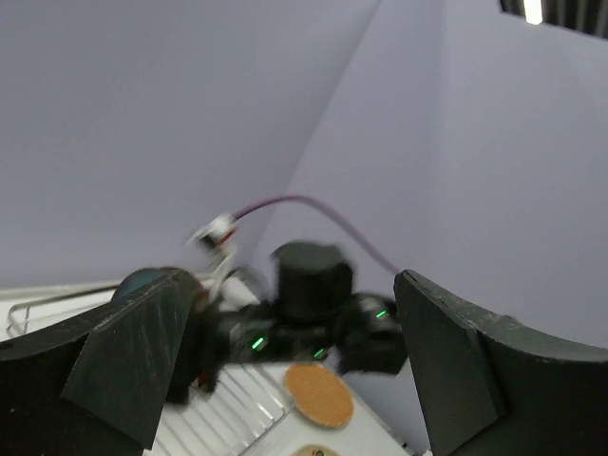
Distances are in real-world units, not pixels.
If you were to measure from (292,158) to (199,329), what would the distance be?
0.82 m

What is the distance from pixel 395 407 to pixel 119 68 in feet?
3.16

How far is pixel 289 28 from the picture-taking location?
841 mm

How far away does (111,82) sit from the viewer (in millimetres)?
657

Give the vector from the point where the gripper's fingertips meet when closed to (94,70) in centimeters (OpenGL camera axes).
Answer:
(-35.8, 29.5, -48.1)

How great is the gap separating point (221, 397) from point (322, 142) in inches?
28.31

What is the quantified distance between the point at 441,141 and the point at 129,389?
2.991ft

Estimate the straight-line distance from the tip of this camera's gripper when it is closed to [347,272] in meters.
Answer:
0.20

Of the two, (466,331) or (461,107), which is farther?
(461,107)

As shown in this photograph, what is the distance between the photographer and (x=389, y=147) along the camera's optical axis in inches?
38.05

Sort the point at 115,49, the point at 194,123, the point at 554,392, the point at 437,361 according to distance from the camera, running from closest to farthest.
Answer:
the point at 554,392
the point at 437,361
the point at 115,49
the point at 194,123

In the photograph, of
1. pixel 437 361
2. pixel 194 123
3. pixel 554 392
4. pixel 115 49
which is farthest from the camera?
pixel 194 123

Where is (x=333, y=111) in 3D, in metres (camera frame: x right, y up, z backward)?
(0.078, 0.349, -1.065)

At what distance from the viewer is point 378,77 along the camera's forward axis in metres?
0.99

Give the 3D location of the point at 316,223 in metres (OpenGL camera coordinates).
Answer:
(0.030, 0.028, -1.096)

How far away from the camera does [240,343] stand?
34.7cm

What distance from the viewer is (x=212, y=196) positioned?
3.194 feet

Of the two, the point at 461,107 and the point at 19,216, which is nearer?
the point at 19,216

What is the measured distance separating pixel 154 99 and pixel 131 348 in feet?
2.42

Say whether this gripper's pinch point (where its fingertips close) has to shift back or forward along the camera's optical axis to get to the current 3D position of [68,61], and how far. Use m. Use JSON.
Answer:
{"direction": "forward", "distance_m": 0.449}

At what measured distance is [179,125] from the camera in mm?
795

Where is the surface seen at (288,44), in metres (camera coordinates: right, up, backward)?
(-0.043, 0.441, -0.862)

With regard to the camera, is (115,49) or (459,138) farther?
(459,138)

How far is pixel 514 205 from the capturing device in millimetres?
796

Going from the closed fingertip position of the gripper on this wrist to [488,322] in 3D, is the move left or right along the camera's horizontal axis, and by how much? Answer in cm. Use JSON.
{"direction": "right", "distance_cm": 4.9}

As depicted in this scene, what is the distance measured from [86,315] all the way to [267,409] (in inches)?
29.70

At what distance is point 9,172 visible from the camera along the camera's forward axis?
2.066 ft
